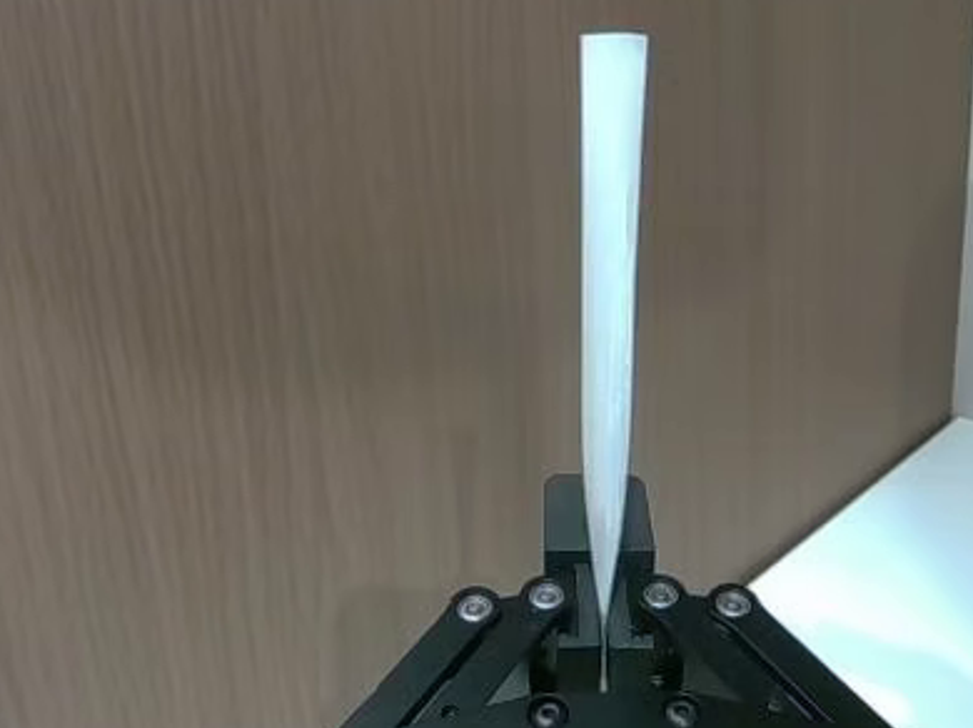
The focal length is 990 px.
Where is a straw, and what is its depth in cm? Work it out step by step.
Position in the image: (609, 335)
Endpoints: (614, 33), (614, 574)
Size in the image = 574 - 33 = 541 px
Real size ~ 8.8 cm
Depth = focal length * real size / size in the image = 990 * 8.8 / 541 = 16.1 cm
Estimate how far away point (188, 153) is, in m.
0.278
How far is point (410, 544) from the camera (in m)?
0.354
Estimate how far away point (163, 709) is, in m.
0.285
